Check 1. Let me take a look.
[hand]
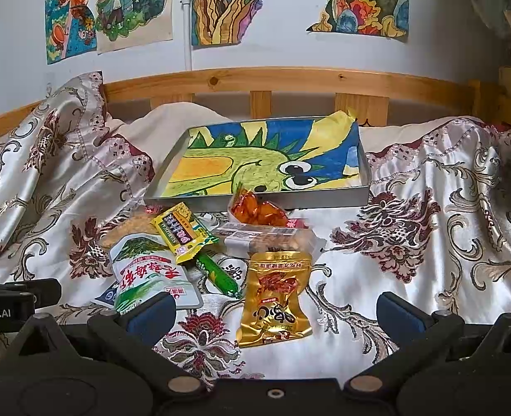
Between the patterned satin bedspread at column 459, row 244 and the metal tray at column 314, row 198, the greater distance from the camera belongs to the metal tray.
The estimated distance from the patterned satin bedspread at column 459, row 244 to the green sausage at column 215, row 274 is 28.7 centimetres.
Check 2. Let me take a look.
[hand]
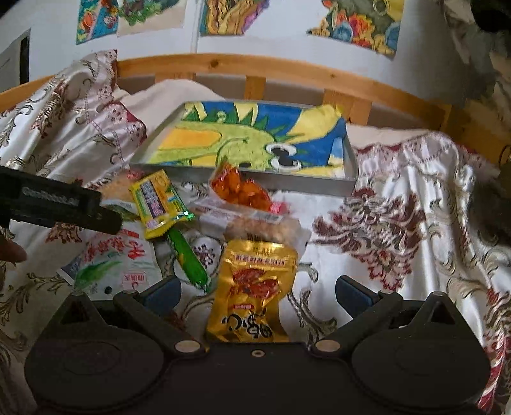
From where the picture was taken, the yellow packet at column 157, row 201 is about 25.9 centimetres away.
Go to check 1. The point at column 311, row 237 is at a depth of 33.7 centimetres.
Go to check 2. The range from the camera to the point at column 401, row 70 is 45.1 centimetres.
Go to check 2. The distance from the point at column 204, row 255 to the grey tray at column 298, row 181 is 16.2 centimetres.
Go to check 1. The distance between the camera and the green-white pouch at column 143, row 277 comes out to 30.0 centimetres.
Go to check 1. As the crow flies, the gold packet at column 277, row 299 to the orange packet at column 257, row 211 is 16.5 centimetres.
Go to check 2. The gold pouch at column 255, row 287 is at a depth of 17.9 centimetres.
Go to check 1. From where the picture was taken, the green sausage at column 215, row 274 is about 32.6 centimetres away.
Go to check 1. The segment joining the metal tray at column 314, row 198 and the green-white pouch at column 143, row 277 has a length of 25.4 centimetres.
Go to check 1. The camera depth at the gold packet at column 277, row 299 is 26.9 centimetres.
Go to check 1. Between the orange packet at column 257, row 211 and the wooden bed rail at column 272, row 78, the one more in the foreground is the orange packet.
